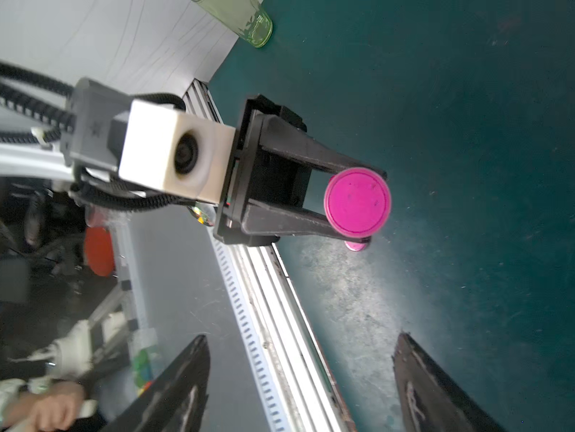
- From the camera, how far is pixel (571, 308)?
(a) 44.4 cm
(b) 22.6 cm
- b
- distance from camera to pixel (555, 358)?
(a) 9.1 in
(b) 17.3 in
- a
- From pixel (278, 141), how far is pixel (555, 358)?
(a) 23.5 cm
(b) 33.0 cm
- b
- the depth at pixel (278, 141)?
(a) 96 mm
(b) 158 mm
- b
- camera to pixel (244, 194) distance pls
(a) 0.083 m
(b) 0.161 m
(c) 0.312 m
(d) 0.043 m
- b
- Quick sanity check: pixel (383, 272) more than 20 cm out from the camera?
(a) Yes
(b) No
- a
